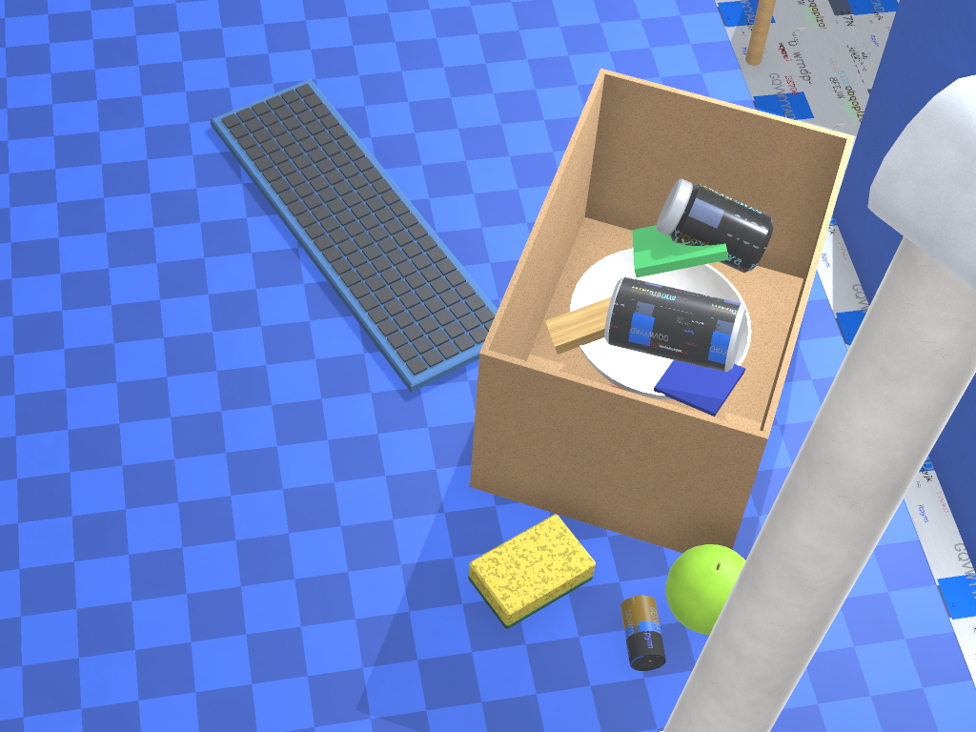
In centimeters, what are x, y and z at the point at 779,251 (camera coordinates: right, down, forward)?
(31.1, -12.3, 182.4)

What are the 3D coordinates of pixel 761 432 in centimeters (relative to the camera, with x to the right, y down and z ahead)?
(23.3, 5.7, 145.9)

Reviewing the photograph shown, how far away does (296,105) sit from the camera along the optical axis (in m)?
1.943

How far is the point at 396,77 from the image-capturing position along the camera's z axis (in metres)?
2.001

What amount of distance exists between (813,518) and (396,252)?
0.860 meters

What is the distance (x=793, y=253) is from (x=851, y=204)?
3.028ft

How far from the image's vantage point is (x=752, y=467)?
1.494 metres

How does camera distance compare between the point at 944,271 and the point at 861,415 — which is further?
the point at 861,415

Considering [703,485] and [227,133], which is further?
[227,133]

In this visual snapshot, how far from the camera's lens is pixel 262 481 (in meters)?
1.664

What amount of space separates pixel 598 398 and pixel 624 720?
0.294 m

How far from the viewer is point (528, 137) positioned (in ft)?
6.410

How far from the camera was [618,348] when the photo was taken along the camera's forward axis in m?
1.740

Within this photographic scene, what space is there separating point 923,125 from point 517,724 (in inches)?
32.19

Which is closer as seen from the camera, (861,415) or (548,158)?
(861,415)

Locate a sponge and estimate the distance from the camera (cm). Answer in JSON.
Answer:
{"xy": [531, 571], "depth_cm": 158.5}

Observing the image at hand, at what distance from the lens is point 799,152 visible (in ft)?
5.594

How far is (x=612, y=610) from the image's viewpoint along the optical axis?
5.246 ft

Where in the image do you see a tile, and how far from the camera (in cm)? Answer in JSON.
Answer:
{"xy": [699, 385], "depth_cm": 165.2}
